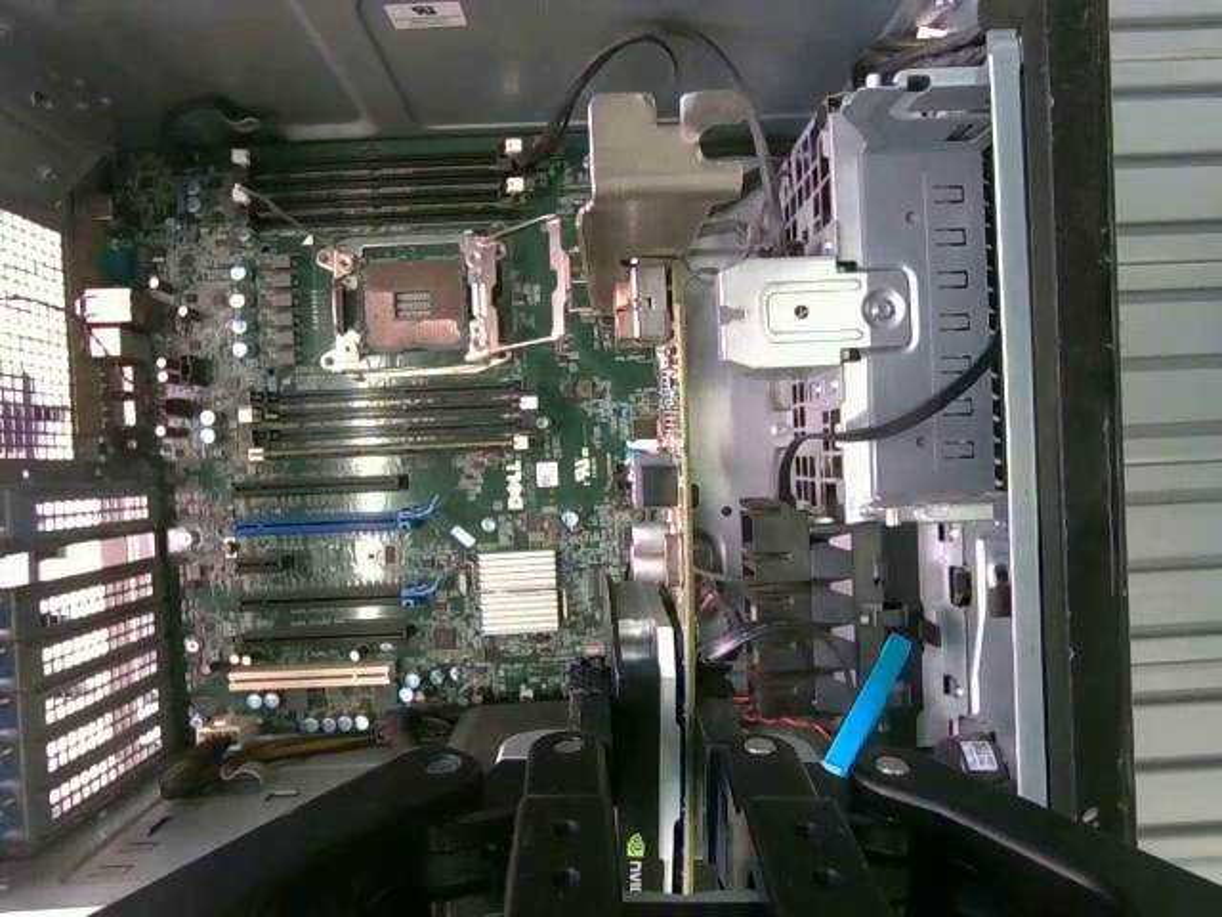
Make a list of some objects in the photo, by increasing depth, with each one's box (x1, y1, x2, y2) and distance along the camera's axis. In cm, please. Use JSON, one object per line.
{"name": "black cable", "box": [777, 332, 1001, 502], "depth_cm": 30.3}
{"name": "silver metal bracket", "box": [718, 256, 911, 369], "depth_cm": 33.3}
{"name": "black cable", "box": [699, 621, 857, 686], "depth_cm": 33.7}
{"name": "black cable", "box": [516, 31, 680, 168], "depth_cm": 38.1}
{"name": "green computer motherboard", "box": [109, 138, 678, 734], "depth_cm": 40.3}

